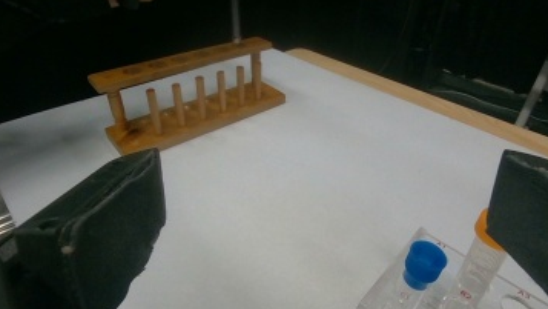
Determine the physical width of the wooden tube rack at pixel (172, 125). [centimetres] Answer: Maybe 11 centimetres.
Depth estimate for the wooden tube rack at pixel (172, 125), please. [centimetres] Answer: I'd estimate 42 centimetres.
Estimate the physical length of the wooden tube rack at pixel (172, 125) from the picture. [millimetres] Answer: Looks like 200 millimetres.
